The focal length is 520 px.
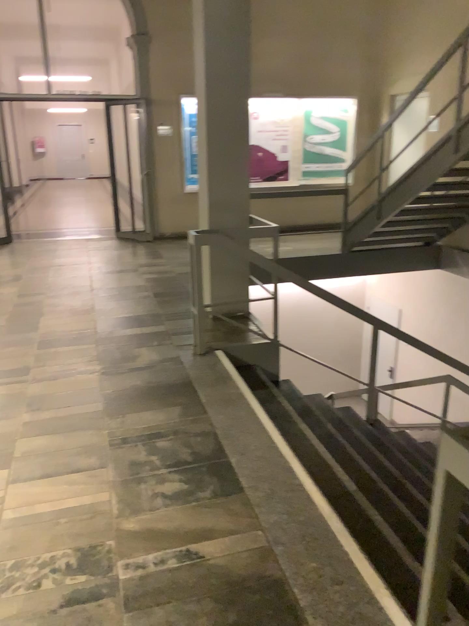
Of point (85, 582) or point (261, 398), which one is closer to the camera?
point (85, 582)

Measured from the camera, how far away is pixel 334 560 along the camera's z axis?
1.93 metres

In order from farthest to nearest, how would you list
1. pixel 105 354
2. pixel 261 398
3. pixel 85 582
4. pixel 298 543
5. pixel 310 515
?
pixel 105 354 → pixel 261 398 → pixel 310 515 → pixel 298 543 → pixel 85 582

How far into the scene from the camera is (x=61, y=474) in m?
2.44

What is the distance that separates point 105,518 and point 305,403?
2.03m

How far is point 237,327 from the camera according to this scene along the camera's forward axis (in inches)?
171

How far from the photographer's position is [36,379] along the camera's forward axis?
3.44 metres

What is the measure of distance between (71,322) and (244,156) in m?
2.06

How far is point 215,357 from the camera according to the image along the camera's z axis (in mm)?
3785

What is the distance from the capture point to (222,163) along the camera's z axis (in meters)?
4.31

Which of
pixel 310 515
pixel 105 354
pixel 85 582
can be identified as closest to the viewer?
pixel 85 582

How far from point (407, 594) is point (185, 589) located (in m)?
0.81

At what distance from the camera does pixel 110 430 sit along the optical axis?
111 inches

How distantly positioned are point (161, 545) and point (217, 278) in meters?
2.69

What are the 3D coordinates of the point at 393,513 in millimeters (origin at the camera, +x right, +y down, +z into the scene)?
(814, 1056, 2637)

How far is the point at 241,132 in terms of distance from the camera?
4223 millimetres

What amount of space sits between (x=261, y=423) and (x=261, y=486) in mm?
582

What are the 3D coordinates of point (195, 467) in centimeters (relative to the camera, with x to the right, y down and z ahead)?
(-18, 77, 249)

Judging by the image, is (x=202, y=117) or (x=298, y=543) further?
(x=202, y=117)

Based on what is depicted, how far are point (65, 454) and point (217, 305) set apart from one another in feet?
6.83

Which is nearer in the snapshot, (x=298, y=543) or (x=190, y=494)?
(x=298, y=543)

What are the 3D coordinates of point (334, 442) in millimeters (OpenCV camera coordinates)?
(642, 866, 3285)

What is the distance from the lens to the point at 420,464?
3.60m
